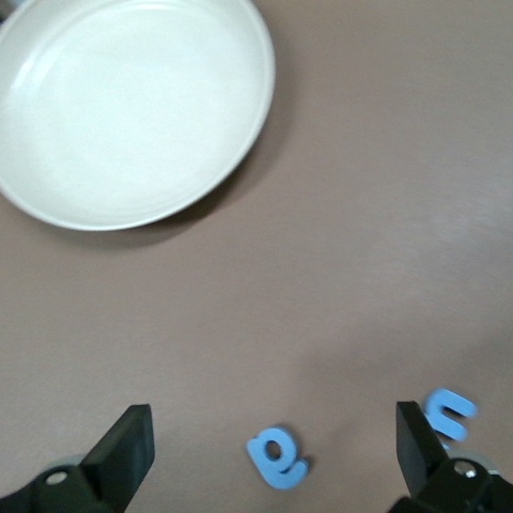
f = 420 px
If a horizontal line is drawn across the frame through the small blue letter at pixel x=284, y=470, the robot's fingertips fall above it.
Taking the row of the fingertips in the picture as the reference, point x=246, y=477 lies below it.
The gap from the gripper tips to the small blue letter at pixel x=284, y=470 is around 9.1 centimeters.
